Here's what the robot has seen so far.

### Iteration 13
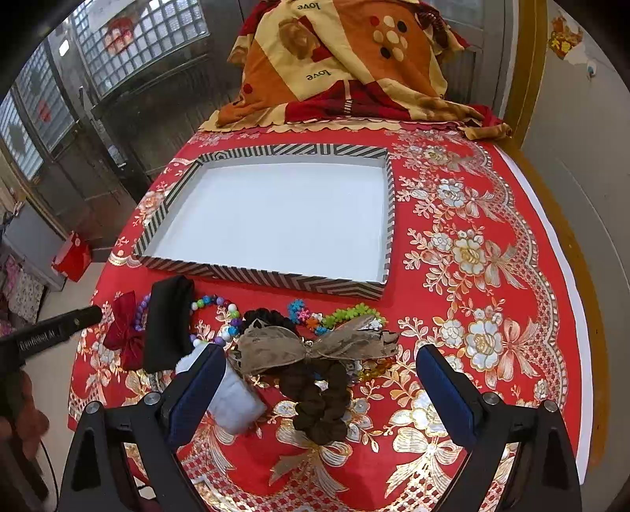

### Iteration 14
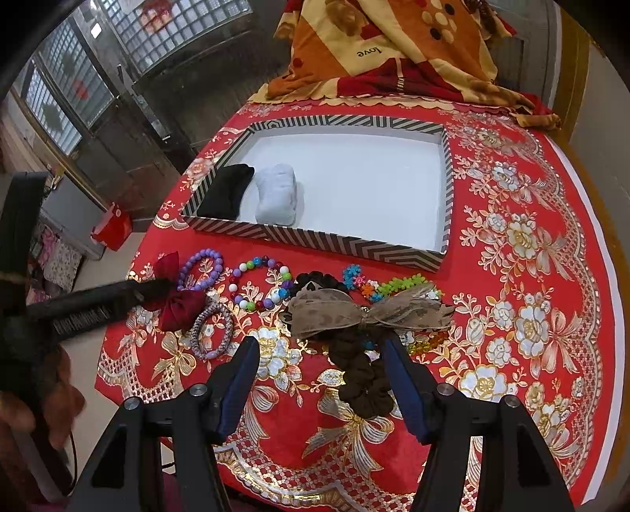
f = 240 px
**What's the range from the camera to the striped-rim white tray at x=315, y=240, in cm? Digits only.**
23.3

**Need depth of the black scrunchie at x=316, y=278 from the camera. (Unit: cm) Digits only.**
22.1

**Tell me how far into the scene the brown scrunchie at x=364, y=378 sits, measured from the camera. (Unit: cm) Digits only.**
17.1

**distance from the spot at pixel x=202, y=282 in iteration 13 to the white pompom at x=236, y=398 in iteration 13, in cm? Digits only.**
15.2

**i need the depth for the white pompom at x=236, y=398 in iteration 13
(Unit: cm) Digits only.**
17.2

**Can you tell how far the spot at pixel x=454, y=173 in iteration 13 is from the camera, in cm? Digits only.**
32.4

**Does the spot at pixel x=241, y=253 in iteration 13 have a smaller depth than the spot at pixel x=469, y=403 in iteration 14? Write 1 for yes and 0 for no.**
0

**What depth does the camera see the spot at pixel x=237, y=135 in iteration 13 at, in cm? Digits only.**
46.5

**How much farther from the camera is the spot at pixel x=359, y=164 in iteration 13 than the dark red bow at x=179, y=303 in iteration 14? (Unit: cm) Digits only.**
9.2

